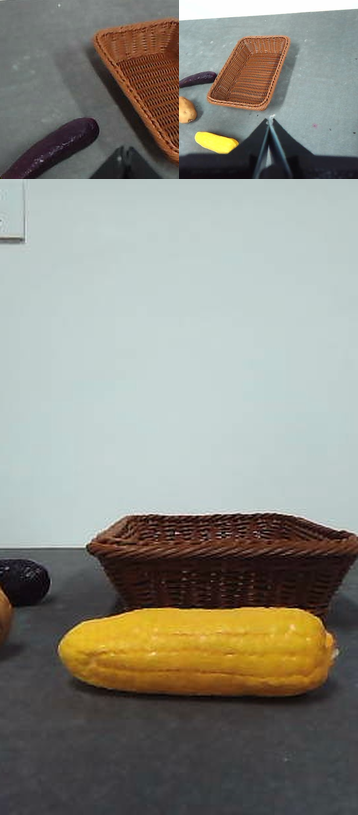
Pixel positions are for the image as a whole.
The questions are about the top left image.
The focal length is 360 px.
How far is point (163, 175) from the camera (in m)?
0.493
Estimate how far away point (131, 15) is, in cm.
79.1
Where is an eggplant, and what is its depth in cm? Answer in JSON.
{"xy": [41, 152], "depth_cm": 45.5}
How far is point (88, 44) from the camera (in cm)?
69.3
